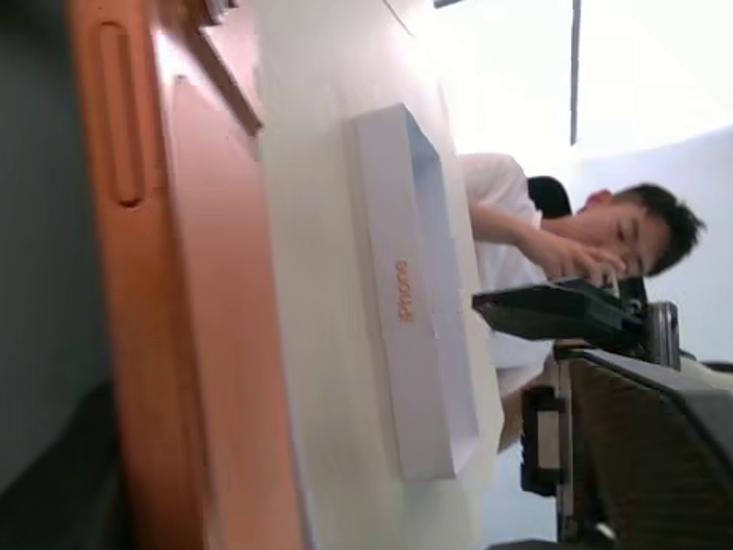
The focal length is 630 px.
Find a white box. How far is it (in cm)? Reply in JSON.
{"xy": [402, 170], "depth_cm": 32.6}
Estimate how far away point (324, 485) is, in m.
0.225
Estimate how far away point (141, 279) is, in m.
0.063
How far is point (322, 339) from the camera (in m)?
0.244
